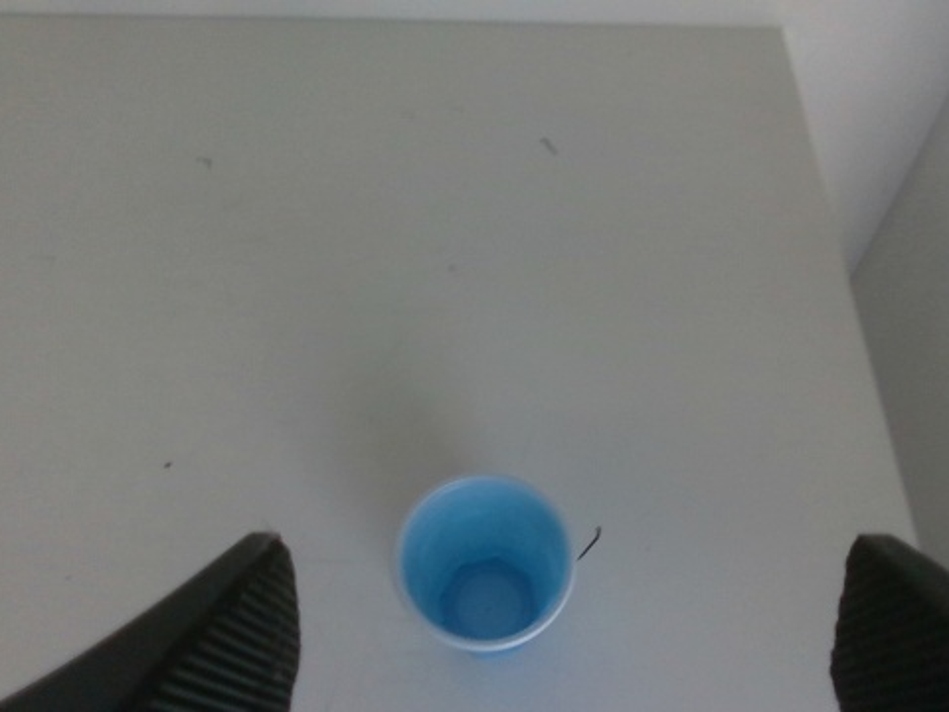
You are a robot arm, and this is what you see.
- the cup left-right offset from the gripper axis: left 2.3 centimeters
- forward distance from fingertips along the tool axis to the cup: 25.9 centimeters
